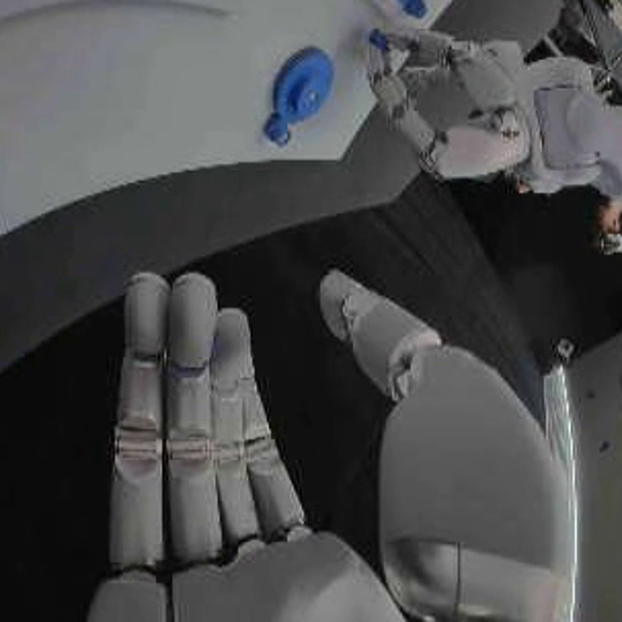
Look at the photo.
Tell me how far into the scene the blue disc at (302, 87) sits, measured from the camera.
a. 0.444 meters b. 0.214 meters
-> b
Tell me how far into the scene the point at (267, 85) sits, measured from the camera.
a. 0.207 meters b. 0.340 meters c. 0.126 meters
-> a
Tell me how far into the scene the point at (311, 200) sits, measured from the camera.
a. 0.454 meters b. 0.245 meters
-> a
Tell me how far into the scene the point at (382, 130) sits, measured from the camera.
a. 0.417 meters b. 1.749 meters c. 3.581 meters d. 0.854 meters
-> a
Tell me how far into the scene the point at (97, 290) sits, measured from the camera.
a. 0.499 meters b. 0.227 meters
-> b
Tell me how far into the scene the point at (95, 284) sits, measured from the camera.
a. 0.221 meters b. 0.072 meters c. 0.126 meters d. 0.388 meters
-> a
